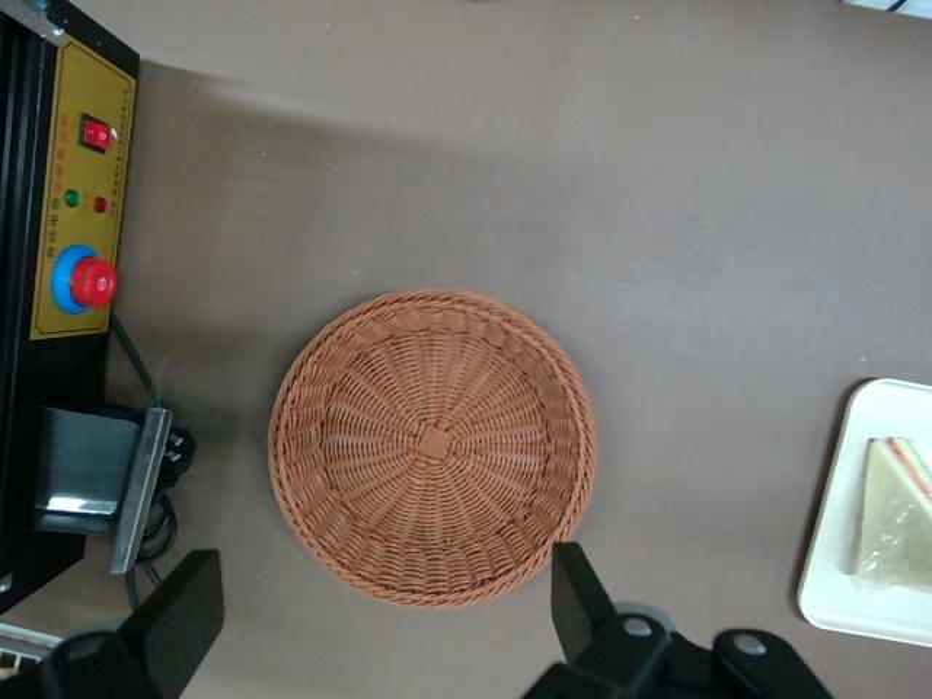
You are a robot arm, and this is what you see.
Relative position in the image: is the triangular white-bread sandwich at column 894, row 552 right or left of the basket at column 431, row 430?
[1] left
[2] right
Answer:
2
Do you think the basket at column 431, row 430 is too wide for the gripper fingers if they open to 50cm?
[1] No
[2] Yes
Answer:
1
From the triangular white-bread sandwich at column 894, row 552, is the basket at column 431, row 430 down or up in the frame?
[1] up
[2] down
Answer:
1
